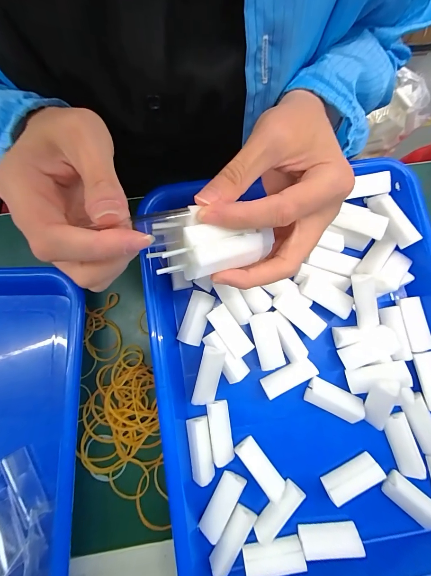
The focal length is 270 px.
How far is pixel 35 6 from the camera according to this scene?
0.137m

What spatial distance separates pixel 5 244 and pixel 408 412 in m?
0.716

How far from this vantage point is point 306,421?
23.3 centimetres

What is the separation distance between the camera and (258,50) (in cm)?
16.2

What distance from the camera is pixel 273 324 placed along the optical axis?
22.7 cm

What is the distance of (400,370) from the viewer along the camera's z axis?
0.215 meters

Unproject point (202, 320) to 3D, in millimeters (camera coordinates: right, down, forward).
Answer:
(-11, 28, 233)

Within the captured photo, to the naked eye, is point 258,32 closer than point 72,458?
Yes

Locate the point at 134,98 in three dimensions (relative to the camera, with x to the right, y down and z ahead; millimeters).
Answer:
(-52, -120, 174)

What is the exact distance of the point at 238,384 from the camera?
23.5 cm

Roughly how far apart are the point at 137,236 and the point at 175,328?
0.416ft

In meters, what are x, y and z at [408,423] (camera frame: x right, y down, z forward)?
(0.161, 0.113, 0.229)

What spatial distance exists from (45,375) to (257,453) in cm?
19.0

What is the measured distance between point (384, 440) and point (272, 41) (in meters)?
0.300

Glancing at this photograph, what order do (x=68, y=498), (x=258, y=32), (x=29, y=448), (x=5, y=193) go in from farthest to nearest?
(x=29, y=448), (x=68, y=498), (x=258, y=32), (x=5, y=193)

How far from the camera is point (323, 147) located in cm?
15.5

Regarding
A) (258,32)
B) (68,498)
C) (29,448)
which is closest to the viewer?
(258,32)

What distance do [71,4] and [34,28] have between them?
2.3cm

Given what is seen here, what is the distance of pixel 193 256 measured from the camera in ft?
0.465

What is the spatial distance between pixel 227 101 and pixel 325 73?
0.073 meters

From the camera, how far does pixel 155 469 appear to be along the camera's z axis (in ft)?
0.763

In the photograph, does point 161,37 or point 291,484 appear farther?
point 291,484

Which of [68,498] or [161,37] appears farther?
[68,498]
